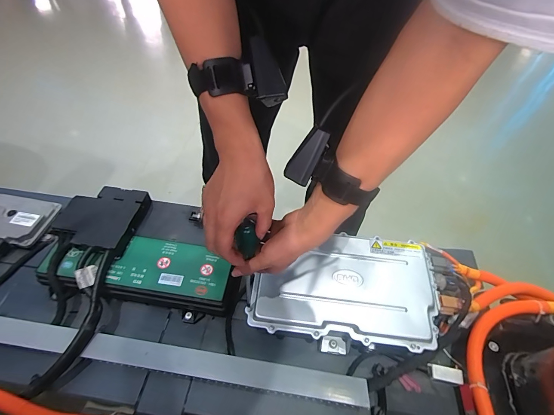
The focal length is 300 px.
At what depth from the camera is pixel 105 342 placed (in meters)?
0.501

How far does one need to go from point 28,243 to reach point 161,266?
0.302m

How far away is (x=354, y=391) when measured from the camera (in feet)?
1.566

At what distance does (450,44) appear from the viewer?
236mm

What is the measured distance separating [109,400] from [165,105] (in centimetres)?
192.1

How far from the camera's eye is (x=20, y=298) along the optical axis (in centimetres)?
58.3

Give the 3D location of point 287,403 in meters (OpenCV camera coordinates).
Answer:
(0.017, 0.323, 0.496)

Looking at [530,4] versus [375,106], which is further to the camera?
[375,106]

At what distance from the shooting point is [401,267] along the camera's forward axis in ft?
1.854

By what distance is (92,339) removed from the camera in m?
0.503

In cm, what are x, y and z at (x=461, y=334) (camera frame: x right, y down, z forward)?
(33.9, 23.4, 55.3)

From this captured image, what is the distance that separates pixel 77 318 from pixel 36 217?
24.0 centimetres

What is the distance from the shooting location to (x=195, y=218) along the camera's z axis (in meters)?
0.629

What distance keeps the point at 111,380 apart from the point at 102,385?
15mm

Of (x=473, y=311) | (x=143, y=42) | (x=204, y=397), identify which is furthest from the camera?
(x=143, y=42)

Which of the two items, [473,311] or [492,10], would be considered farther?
[473,311]

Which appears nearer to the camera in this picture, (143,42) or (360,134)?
(360,134)

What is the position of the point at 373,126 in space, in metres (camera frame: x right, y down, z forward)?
(0.092, -0.078, 0.289)

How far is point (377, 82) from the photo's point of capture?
0.286m

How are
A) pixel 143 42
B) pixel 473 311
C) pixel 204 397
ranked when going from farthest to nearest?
1. pixel 143 42
2. pixel 473 311
3. pixel 204 397

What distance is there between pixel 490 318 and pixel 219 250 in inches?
19.45

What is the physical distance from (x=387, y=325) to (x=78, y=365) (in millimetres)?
527

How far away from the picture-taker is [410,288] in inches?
21.28
